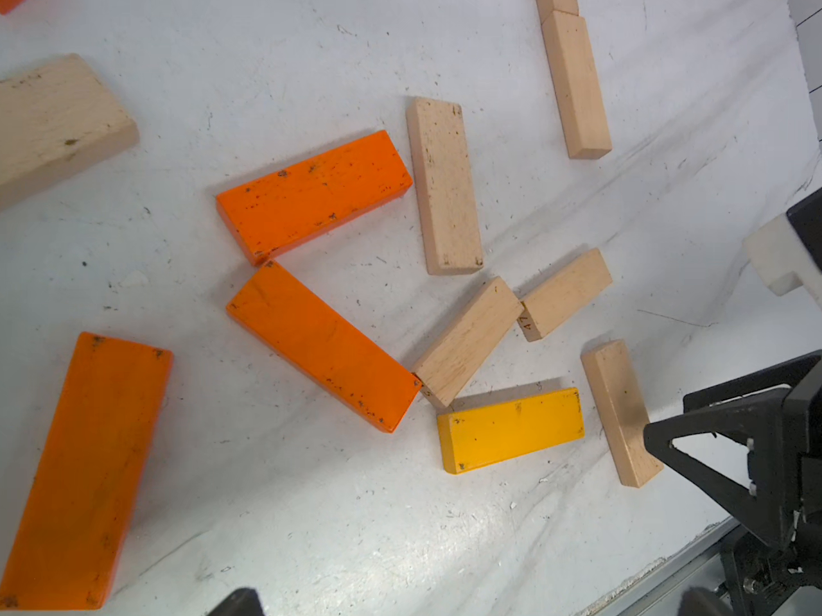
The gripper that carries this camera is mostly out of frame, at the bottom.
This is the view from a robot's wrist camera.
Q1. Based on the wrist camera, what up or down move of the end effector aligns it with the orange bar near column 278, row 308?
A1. The orange bar near column 278, row 308 is 2.2 cm up.

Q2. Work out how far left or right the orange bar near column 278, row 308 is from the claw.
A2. From here, 7.7 cm left.

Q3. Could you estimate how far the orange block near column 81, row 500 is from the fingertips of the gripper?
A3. Around 14.4 cm to the orange block near column 81, row 500.

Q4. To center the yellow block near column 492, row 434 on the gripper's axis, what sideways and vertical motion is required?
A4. It's 2.0 cm right and 5.0 cm down in the gripper's frame.

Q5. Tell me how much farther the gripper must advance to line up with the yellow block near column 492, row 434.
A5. The yellow block near column 492, row 434 is 12.9 cm ahead.

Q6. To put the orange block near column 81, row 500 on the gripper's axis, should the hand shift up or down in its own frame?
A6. Move the gripper down.

